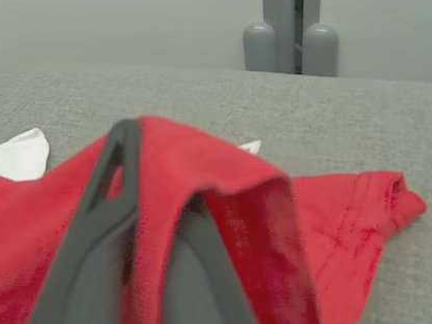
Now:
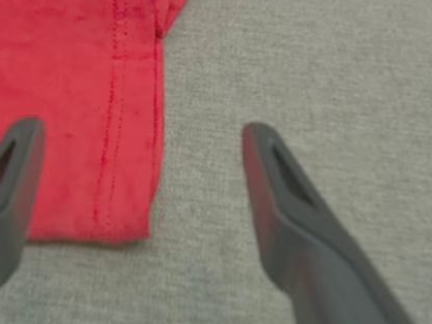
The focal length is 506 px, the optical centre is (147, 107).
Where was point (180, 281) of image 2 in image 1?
out of view
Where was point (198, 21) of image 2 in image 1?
out of view
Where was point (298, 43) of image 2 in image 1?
out of view
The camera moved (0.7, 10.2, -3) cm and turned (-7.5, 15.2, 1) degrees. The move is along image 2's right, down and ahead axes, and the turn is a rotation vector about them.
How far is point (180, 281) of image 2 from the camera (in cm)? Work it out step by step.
In image 1: out of view, so can't triangulate
Estimated depth ≈ 14.6 cm
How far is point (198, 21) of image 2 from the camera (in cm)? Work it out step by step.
In image 1: out of view, so can't triangulate
Estimated depth ≈ 22.4 cm
